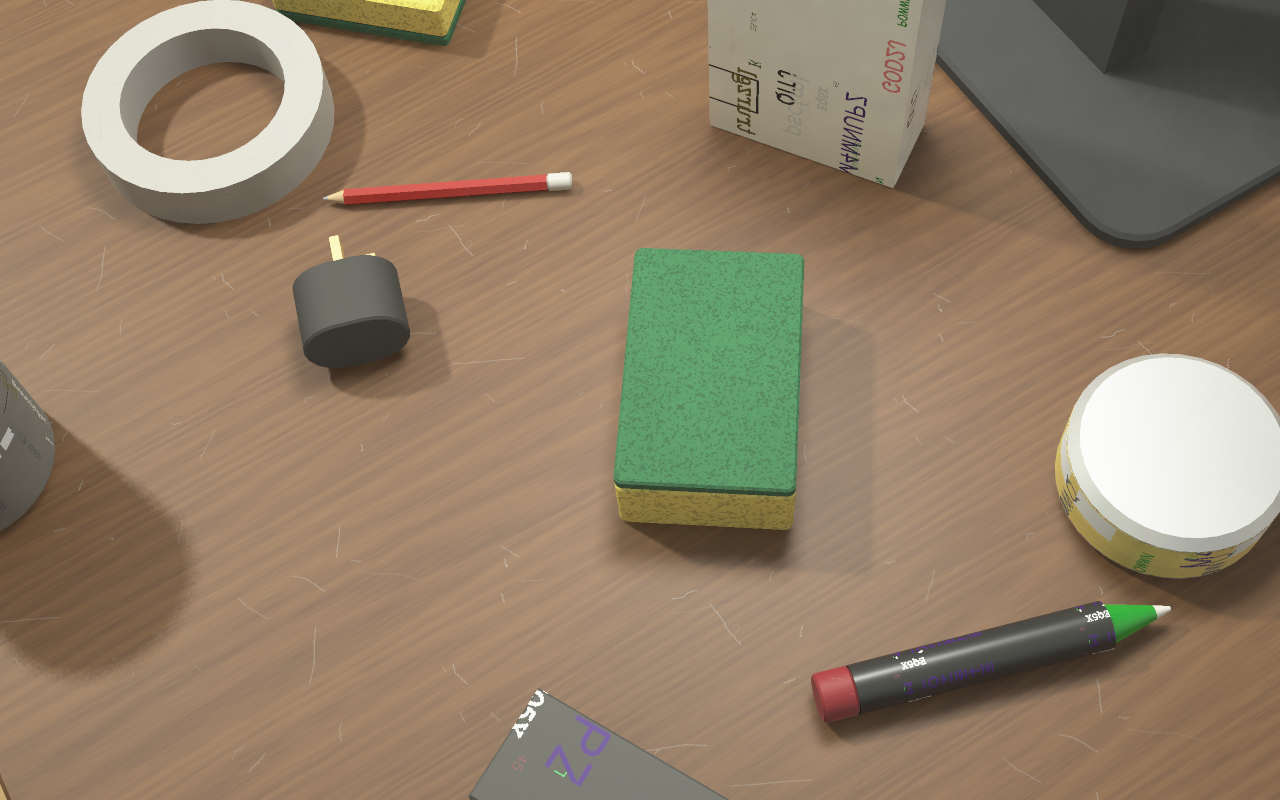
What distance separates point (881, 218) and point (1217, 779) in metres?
0.272

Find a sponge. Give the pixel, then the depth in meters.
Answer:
(711,389), 0.626 meters

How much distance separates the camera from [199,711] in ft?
2.020

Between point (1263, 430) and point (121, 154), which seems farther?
point (121, 154)

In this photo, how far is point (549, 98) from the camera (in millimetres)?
746

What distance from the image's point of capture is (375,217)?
28.33 inches

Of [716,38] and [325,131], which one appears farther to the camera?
[325,131]

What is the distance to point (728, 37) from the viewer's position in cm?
67.4

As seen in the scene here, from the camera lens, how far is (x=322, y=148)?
0.735 metres

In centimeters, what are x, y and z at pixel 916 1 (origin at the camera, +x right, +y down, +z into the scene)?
(10.5, -15.2, 60.6)

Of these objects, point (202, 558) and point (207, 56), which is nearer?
point (202, 558)

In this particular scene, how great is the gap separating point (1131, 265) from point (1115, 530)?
0.465 ft

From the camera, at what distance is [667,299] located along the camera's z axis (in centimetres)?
64.6

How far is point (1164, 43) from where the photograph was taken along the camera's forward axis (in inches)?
28.76

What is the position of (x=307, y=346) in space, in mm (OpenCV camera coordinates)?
(-138, -22, 661)

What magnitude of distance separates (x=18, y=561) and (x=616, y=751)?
267 mm

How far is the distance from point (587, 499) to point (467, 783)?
0.405 ft

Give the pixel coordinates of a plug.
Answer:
(350, 310)

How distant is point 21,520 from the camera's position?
2.157 ft
